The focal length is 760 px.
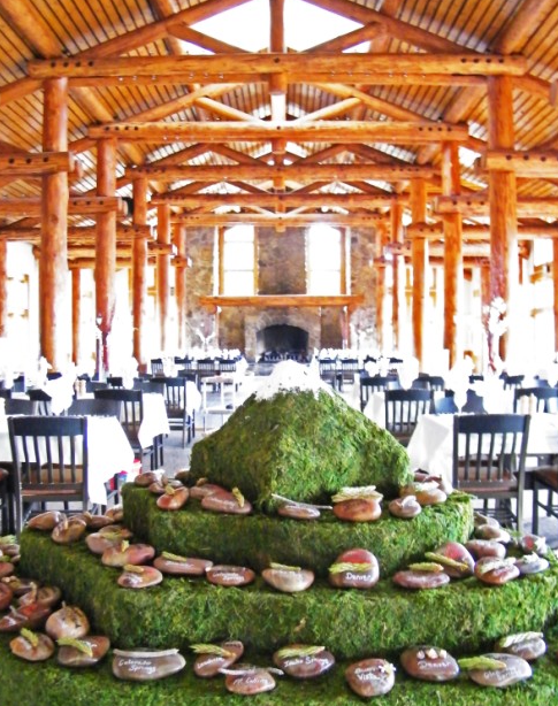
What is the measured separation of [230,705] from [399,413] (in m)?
5.25

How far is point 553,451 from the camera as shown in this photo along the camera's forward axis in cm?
473

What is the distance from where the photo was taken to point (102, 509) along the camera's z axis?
16.7 ft

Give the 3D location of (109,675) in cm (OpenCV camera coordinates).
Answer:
(-31, 59, 140)

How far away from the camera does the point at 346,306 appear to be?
22950 millimetres

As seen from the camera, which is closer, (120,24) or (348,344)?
(120,24)

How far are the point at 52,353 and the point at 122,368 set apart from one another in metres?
0.93

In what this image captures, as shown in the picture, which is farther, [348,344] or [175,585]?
[348,344]

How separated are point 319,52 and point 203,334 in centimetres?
1473

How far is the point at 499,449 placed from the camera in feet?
15.4

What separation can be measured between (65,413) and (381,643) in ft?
14.8

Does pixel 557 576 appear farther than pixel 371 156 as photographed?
No

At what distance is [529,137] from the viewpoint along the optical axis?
12.5 m

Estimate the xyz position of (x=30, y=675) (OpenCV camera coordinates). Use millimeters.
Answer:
(-458, 595, 1418)

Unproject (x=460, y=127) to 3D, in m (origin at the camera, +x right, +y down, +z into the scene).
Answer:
(3.04, -3.78, 12.58)

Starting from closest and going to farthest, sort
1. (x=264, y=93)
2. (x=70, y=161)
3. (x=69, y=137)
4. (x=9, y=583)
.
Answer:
(x=9, y=583) < (x=70, y=161) < (x=69, y=137) < (x=264, y=93)

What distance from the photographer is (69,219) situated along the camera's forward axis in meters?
20.2

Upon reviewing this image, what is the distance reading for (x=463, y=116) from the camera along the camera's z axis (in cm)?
1248

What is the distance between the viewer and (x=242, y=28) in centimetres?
1199

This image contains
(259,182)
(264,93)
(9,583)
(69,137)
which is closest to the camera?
(9,583)

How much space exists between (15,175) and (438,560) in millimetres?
9461

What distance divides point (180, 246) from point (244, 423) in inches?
760

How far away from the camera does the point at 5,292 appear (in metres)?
17.3
